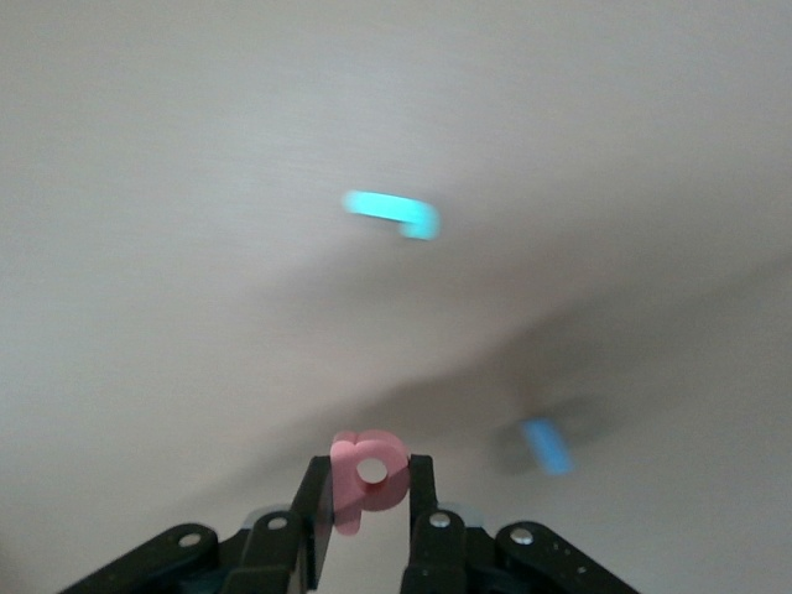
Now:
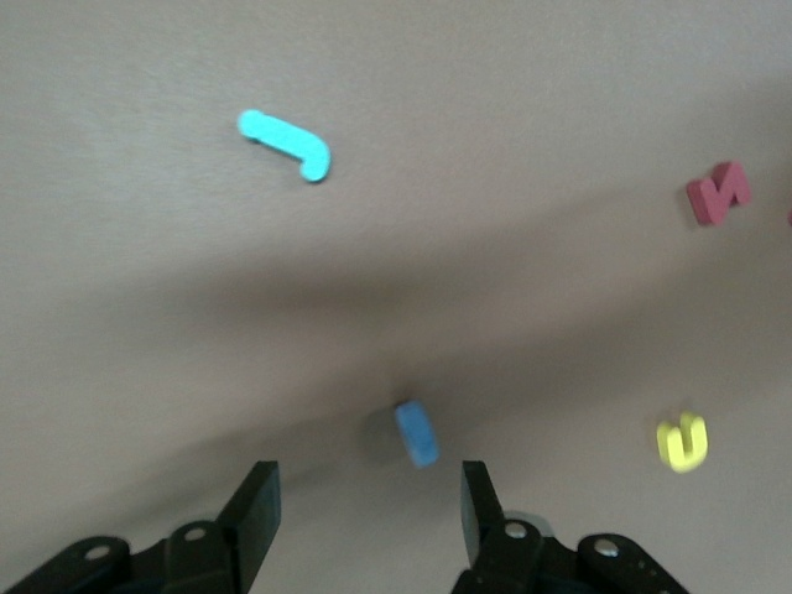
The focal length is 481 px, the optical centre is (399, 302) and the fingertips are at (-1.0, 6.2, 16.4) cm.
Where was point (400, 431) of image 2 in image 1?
[527, 442]
